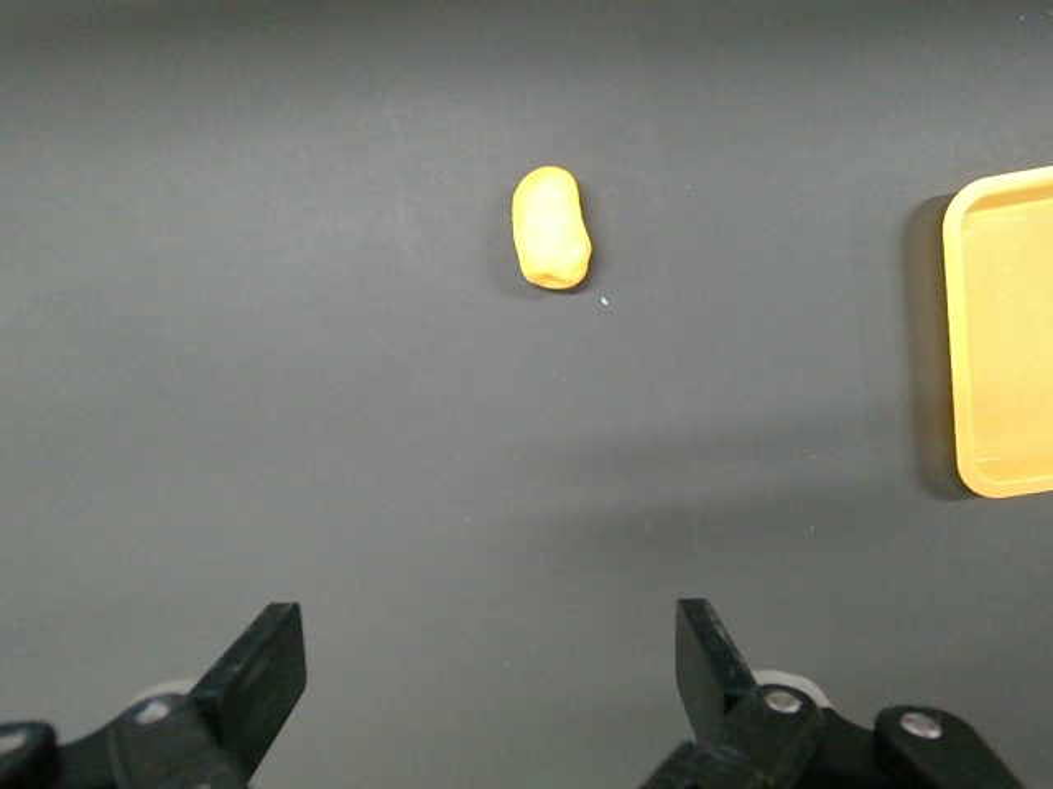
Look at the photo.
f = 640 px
length (the potato located at (550, 234)) (millimetres) = 92
estimated width of the potato located at (550, 234) (millimetres) = 55
the tray located at (999, 217) to the potato located at (550, 234) straight line (millimetres) = 375
